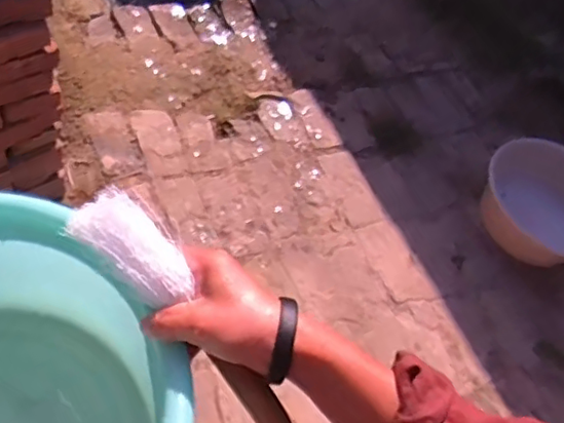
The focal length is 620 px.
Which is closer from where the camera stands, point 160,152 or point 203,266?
point 203,266

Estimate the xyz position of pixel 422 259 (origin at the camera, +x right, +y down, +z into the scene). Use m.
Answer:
(0.364, 0.122, 1.635)

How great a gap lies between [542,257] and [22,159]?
1282 millimetres

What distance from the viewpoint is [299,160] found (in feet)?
5.472

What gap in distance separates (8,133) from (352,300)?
0.856 m

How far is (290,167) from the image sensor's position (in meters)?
1.649

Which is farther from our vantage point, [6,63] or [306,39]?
[306,39]

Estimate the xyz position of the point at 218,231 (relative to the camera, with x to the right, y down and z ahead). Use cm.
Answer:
(-15.4, 4.7, 148.2)

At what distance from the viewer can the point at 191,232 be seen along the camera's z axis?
4.777 feet

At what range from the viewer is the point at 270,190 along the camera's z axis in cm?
159.6

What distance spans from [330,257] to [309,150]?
322mm

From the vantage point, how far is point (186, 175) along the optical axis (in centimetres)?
153.3

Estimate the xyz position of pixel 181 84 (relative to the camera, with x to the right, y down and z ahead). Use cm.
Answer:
(-28.6, -36.0, 171.6)

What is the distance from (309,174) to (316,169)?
2.6 centimetres

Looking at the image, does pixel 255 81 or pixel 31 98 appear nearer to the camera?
pixel 31 98

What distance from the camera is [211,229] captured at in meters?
1.480

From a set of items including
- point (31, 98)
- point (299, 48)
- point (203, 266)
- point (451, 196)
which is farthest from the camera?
point (299, 48)

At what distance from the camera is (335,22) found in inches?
84.01

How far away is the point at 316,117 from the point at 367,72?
0.352m

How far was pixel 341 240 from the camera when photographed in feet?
5.190

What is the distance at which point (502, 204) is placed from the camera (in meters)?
1.659

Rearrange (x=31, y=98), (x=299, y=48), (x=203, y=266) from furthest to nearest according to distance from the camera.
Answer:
(x=299, y=48) → (x=31, y=98) → (x=203, y=266)

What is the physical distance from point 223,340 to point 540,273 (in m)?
1.534
